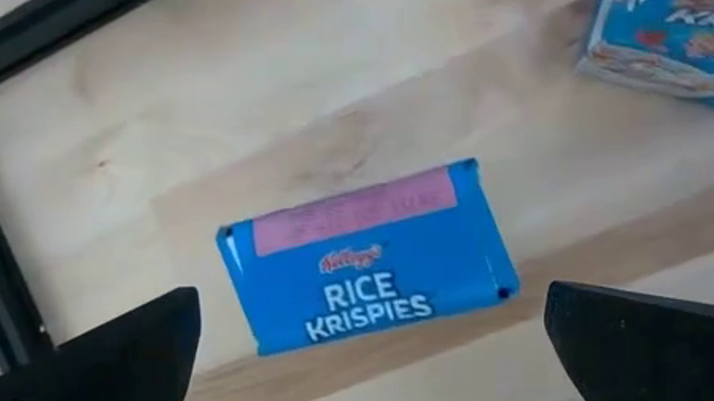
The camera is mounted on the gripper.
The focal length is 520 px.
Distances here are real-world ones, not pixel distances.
Input: Judging from the image, how far is pixel x=360, y=150 from pixel x=99, y=35?
Output: 15.1 cm.
Input: Who's farther from the camera here, pixel x=527, y=5 or pixel x=455, y=245?
Output: Pixel x=527, y=5.
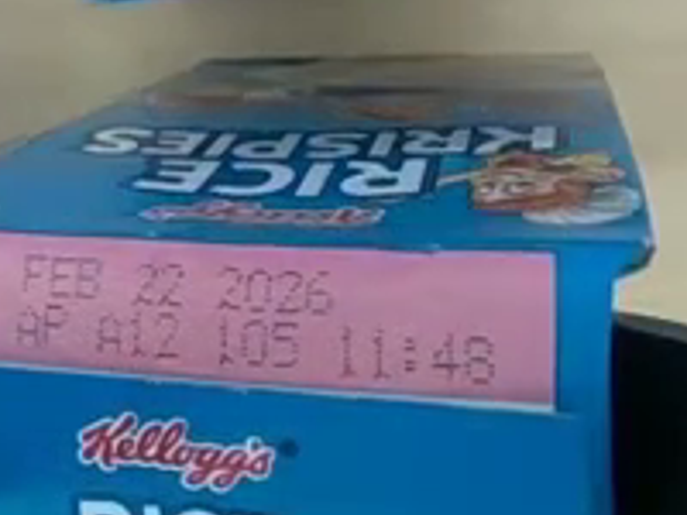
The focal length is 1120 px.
Input: Judging from the image, how far is pixel x=15, y=410 from pixel x=18, y=338?
Output: 0.7 cm.
Input: Who's farther from the camera here, pixel x=15, y=410 or pixel x=541, y=152?
Output: Pixel x=541, y=152.
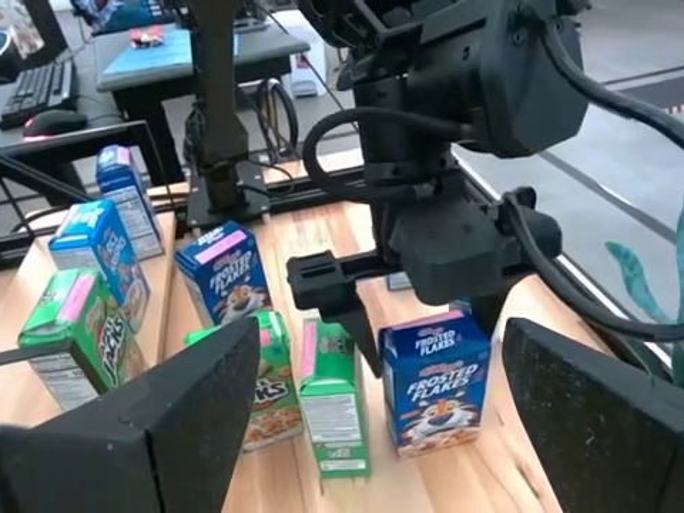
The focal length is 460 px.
Input: Judging from the image, how far is pixel x=214, y=237 from pixel x=170, y=225?
Output: 22.7 cm.
Input: Who's farther from the camera here, pixel x=170, y=225 or pixel x=361, y=312?
Output: Pixel x=170, y=225.
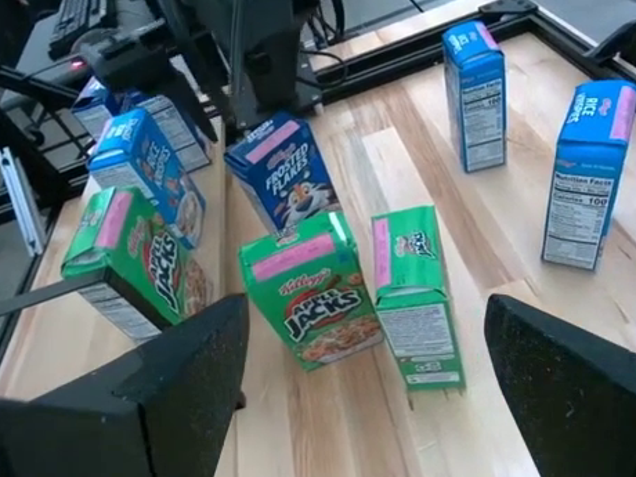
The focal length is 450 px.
Input: Judging from the image, how far is pixel x=206, y=212 from pixel x=275, y=158?
Output: 13.0 cm.
Input: Who's farther from the camera here, pixel x=55, y=104 or pixel x=275, y=158?
Output: Pixel x=55, y=104.
